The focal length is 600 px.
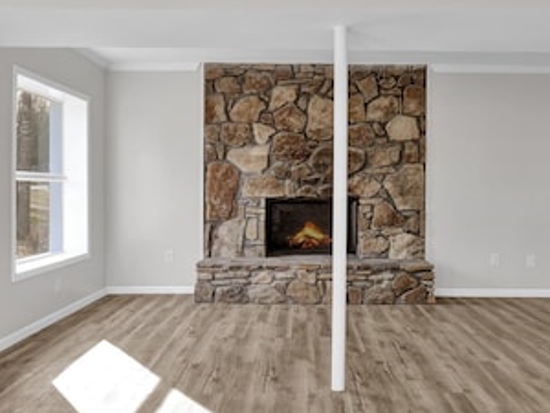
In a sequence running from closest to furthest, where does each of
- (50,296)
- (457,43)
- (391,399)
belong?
(391,399), (457,43), (50,296)

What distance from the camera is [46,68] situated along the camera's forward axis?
5330mm

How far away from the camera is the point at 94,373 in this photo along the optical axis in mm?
3942

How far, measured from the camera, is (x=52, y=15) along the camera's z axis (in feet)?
11.6

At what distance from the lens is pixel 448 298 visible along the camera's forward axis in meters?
6.51

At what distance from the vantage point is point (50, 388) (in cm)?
366

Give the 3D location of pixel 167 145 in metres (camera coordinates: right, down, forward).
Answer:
(-1.21, -0.69, 6.84)

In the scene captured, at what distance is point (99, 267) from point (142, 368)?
2.86 metres

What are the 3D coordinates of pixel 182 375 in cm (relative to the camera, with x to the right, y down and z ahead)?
(-59, 109, 389)

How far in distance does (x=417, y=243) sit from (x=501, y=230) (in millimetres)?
967

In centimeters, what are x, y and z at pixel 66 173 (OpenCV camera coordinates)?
(-215, -34, 632)

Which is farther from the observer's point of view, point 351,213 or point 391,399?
point 351,213

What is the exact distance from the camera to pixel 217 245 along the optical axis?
6.77 m

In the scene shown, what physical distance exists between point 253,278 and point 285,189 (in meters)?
1.10

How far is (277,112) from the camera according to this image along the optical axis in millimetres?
6726

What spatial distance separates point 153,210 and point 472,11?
14.6 feet

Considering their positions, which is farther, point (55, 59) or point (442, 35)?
point (55, 59)

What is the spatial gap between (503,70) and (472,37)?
2910 mm

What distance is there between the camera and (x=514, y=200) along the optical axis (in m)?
6.62

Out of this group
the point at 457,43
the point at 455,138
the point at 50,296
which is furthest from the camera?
the point at 455,138

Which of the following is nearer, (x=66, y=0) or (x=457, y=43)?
(x=66, y=0)

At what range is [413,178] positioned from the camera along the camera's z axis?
6659 millimetres

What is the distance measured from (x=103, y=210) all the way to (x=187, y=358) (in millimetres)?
3047
